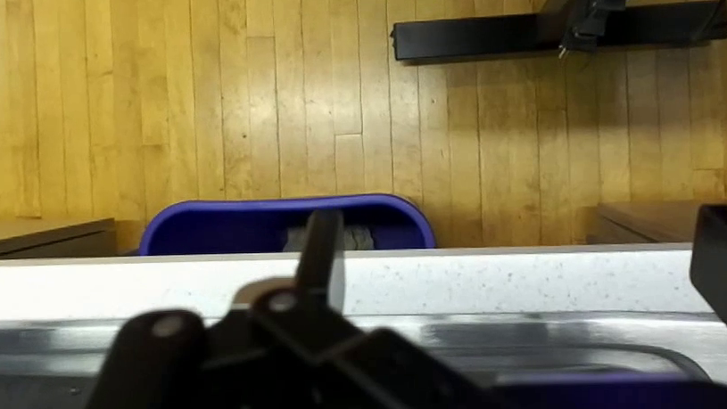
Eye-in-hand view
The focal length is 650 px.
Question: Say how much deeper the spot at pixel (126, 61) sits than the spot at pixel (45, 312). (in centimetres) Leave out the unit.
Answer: 87.4

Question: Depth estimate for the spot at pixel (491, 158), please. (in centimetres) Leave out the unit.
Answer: 127.7

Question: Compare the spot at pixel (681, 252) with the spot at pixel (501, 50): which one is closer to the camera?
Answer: spot at pixel (681, 252)

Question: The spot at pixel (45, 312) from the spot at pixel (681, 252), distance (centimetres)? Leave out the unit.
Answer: 45.6

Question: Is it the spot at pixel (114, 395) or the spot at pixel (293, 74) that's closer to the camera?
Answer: spot at pixel (114, 395)

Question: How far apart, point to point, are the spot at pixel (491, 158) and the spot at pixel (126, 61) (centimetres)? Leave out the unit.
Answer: 78.8

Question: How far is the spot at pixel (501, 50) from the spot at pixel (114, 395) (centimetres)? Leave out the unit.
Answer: 117.1

